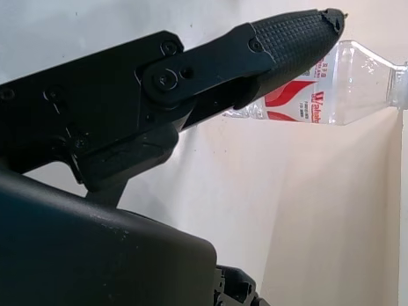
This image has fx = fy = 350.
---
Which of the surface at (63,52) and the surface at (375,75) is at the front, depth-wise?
The surface at (63,52)
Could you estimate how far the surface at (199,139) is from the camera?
12.6 inches
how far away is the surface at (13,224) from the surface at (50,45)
5.0 inches
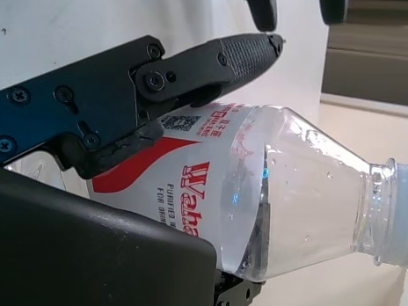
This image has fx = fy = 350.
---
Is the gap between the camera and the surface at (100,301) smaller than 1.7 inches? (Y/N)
N
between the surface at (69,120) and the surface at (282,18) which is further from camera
The surface at (282,18)
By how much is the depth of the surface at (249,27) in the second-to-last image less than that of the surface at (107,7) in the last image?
3.8 inches
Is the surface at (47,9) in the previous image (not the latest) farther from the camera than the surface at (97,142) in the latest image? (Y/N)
Y
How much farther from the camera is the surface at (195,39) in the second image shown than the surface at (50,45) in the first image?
4.3 inches
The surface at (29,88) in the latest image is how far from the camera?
2.7 inches
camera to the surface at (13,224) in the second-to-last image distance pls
2.0 inches
